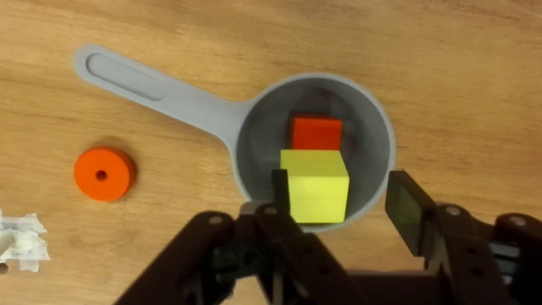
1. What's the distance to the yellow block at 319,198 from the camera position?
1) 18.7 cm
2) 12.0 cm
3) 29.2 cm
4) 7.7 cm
1) 18.7 cm
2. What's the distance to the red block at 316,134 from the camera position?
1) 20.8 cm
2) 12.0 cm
1) 20.8 cm
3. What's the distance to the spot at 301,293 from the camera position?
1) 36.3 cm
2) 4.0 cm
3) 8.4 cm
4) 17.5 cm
3) 8.4 cm
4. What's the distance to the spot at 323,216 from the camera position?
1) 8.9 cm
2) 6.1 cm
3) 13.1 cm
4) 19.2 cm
4) 19.2 cm
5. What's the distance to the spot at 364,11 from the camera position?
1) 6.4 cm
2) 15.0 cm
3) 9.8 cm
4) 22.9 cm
4) 22.9 cm
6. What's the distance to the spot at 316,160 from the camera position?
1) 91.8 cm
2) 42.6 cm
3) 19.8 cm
3) 19.8 cm
